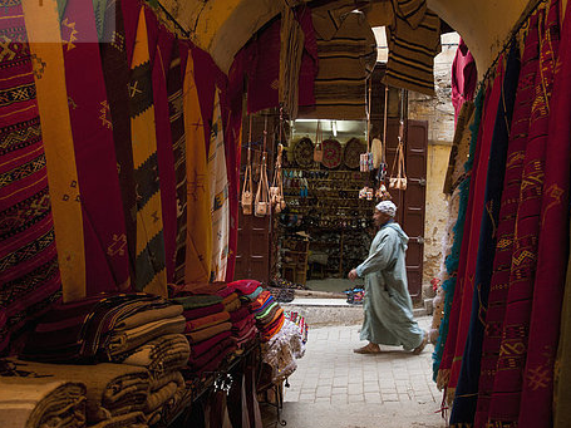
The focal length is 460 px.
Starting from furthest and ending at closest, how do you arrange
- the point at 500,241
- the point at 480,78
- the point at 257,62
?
1. the point at 257,62
2. the point at 480,78
3. the point at 500,241

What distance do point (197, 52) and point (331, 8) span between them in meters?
1.25

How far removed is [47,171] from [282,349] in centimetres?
208

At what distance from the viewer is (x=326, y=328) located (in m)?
7.40

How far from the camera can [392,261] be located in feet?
18.6

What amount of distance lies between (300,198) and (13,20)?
350 inches

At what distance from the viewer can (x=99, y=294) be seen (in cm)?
151

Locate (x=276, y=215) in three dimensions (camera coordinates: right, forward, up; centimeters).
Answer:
(-16, 857, -2)

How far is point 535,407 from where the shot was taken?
1025 millimetres

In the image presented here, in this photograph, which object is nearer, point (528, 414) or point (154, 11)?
point (528, 414)

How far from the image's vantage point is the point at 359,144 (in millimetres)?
8995

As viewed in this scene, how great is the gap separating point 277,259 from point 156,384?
25.2ft

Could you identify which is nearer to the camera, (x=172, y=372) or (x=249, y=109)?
(x=172, y=372)

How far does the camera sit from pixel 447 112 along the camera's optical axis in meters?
7.92

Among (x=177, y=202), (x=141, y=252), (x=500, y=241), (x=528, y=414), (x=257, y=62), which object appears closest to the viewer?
(x=528, y=414)

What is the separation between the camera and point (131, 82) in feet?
6.14

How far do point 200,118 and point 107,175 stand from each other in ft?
3.50

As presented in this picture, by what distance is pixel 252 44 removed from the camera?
139 inches

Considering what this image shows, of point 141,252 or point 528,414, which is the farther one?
point 141,252

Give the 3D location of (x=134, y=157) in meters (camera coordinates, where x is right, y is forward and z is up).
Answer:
(-0.60, 1.87, 0.23)

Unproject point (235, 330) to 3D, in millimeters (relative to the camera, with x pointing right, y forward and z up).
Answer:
(-246, 2311, -574)

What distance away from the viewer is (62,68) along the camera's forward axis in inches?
56.8

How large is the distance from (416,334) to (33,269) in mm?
5056
